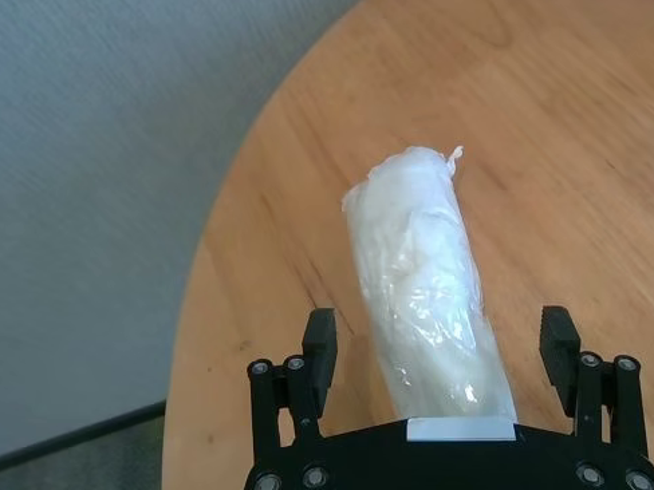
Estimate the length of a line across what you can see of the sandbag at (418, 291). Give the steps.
True span ≈ 4.2 cm
Edge pixels: (364, 303), (478, 280)
Span in pixels = sqrt((478 - 364)^2 + (303 - 280)^2) = 116 px
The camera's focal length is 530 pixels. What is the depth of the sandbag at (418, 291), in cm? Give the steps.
Depth = focal length * true span / span in pixels = 530 * 4.2 / 116 = 19.2 cm
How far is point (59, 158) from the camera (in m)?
0.442
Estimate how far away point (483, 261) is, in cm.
23.1
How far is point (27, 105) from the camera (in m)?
0.393
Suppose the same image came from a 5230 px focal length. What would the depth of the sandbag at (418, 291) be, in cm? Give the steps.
Depth = focal length * true span / span in pixels = 5230 * 4.2 / 116 = 189.4 cm
